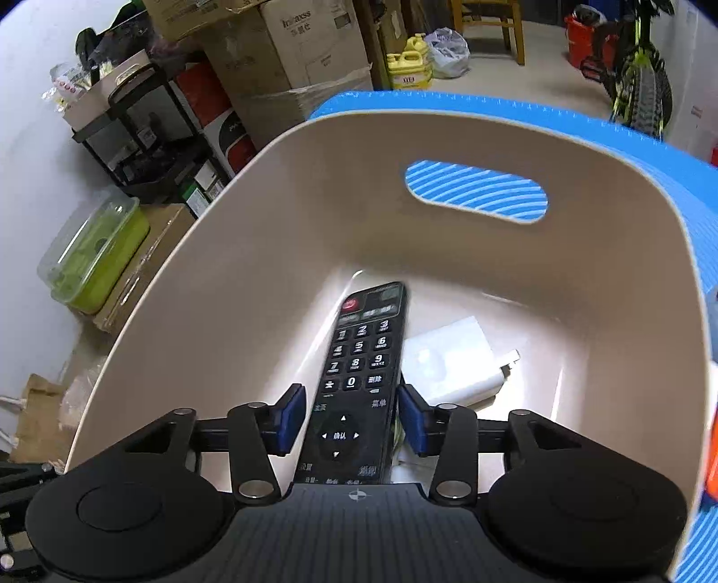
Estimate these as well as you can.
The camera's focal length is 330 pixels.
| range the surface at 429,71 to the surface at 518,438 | 159.3 cm |
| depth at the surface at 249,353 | 18.8 cm |
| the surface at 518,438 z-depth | 7.3 cm |
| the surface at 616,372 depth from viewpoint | 13.3 cm |
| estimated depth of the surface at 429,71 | 117.5 cm |
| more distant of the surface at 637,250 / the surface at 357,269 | The surface at 357,269 |
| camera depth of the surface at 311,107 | 75.6 cm |
